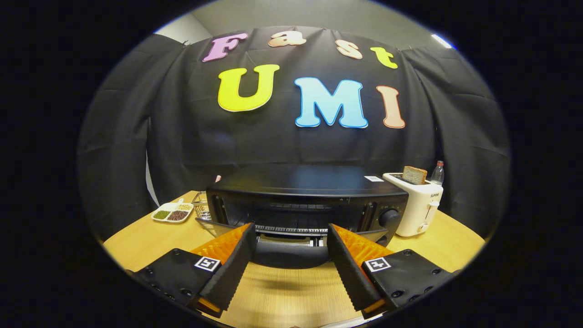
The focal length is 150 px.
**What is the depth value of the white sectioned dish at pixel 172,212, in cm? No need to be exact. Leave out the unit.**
38

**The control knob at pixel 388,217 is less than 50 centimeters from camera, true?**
Yes

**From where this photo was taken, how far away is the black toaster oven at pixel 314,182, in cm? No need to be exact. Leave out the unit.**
25

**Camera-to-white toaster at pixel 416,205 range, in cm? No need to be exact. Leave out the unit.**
26

